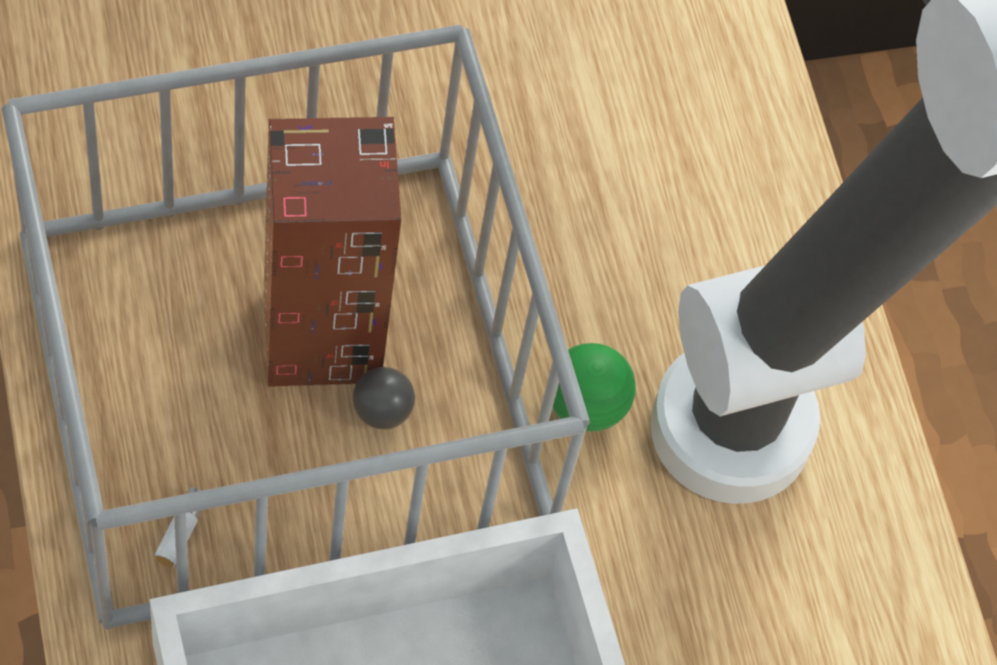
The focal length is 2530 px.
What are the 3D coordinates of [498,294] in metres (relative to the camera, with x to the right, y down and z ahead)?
(0.000, -0.024, 1.595)

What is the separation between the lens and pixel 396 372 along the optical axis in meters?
1.60

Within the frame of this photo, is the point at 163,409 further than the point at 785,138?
No

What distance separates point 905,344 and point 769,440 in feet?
3.73

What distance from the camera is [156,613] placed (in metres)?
1.46

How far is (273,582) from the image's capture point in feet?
4.86

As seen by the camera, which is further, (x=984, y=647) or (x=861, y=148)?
(x=861, y=148)

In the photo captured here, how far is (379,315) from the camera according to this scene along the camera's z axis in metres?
1.55

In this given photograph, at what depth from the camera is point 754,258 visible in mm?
1701

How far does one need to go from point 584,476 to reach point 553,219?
0.19 metres

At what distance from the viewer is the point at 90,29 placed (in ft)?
5.69

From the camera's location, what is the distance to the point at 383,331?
1.56 m

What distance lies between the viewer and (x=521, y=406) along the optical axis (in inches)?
63.77

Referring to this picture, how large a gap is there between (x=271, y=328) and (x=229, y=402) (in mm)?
86

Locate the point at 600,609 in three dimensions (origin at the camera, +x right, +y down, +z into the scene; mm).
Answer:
(60, 163, 1492)

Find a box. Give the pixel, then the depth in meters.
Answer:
(329, 248), 1.466 meters

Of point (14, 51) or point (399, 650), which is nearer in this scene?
point (399, 650)

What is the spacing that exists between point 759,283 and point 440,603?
298 mm
